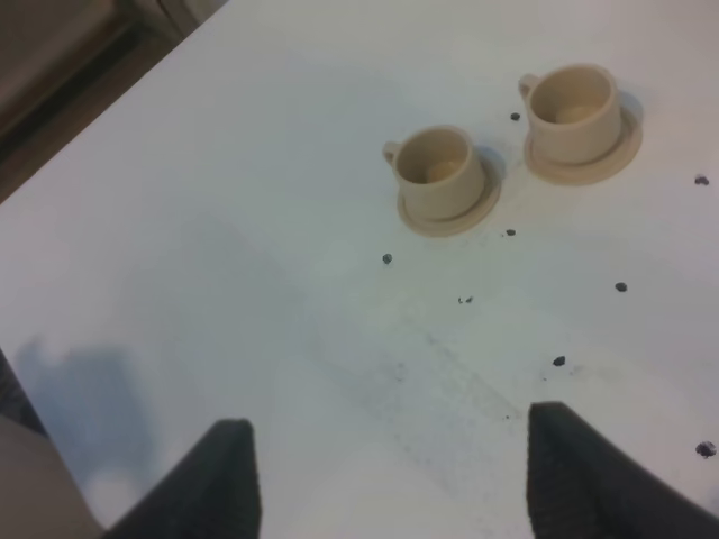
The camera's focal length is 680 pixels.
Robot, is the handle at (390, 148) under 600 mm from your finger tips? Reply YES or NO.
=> YES
